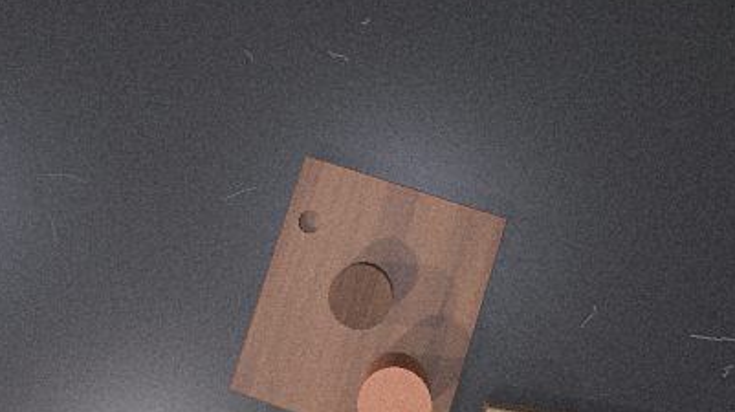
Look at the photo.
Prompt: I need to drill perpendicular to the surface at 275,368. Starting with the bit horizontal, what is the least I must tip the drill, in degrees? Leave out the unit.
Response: 90

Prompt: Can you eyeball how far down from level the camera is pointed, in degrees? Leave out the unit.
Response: 86

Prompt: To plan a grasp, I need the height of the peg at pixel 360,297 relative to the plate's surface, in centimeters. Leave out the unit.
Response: 1.5

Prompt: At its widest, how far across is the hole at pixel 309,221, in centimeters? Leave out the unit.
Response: 0.9

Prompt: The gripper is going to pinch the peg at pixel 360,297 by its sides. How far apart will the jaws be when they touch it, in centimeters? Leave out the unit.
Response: 2.4

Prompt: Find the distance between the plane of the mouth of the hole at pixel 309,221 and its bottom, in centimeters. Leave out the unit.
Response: 0.4

